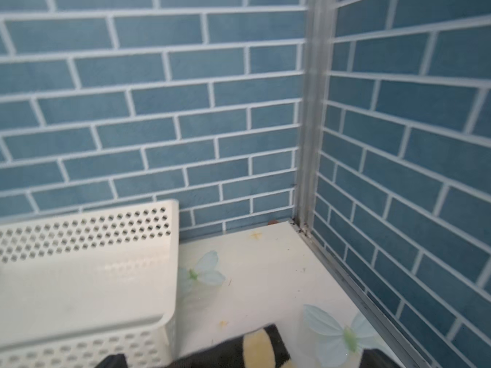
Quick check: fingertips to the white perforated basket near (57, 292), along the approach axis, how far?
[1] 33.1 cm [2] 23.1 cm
2

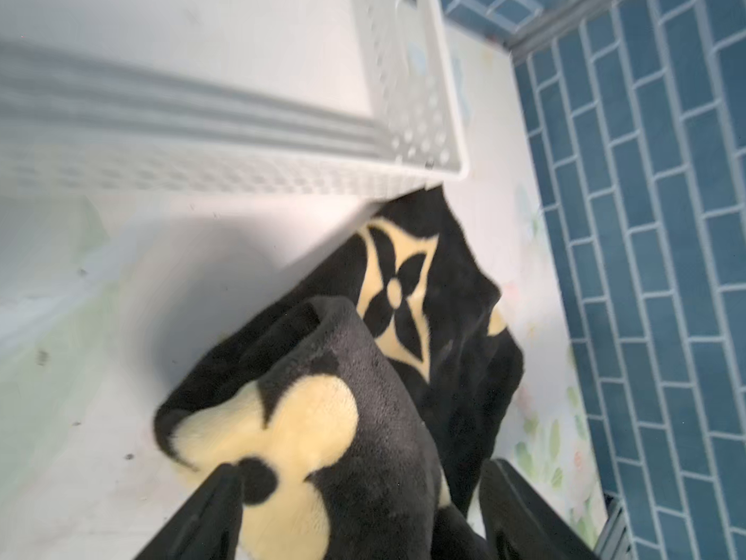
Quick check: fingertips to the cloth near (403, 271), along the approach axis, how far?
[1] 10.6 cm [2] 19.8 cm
2

